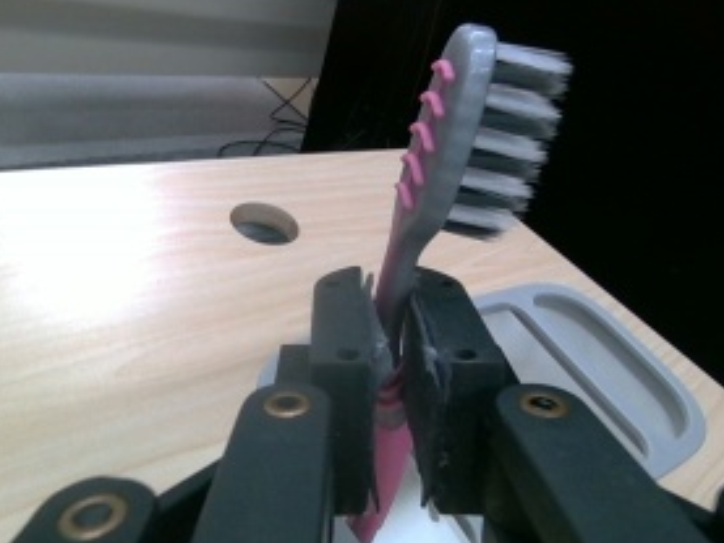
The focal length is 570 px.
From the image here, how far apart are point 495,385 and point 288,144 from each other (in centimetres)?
204.3

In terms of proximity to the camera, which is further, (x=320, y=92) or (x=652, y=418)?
(x=320, y=92)

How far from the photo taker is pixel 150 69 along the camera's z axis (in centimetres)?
150.9

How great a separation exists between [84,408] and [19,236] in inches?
5.02

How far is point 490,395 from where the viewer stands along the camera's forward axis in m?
0.079

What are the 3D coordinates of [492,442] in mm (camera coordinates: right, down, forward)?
(17, 22, 74)

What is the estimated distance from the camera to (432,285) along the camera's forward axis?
103mm

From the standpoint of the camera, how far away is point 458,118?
0.081 meters

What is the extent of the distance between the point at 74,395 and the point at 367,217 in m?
0.262

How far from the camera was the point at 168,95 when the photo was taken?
1951 mm

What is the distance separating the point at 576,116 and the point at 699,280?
0.407 meters

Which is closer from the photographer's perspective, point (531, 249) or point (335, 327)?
point (335, 327)

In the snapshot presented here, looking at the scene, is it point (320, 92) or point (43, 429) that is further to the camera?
point (320, 92)

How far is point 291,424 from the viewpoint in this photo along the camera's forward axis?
67 millimetres

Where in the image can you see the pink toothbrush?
(429, 228)

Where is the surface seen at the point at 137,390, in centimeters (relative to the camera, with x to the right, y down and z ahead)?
(-10.5, 5.6, 25.9)

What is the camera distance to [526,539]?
71 mm

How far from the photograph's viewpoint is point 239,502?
0.182ft
